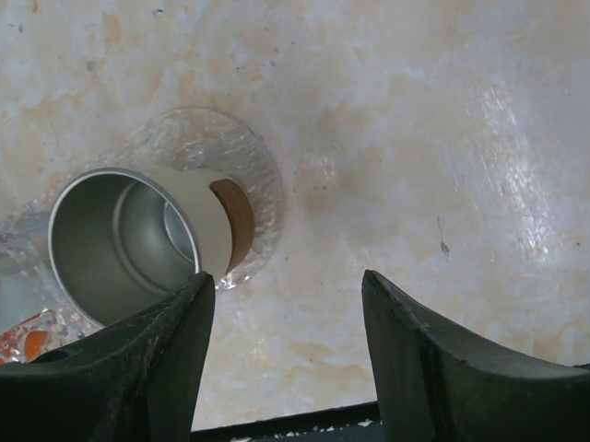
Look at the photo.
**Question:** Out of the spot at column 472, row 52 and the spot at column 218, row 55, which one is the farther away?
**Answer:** The spot at column 218, row 55.

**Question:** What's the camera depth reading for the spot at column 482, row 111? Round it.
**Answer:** 20 cm.

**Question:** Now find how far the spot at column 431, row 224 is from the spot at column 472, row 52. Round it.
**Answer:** 9 cm.

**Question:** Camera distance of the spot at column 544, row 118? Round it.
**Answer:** 20 cm.

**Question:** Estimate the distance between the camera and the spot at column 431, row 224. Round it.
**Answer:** 22 cm.

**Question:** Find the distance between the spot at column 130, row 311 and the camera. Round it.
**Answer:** 20 cm.

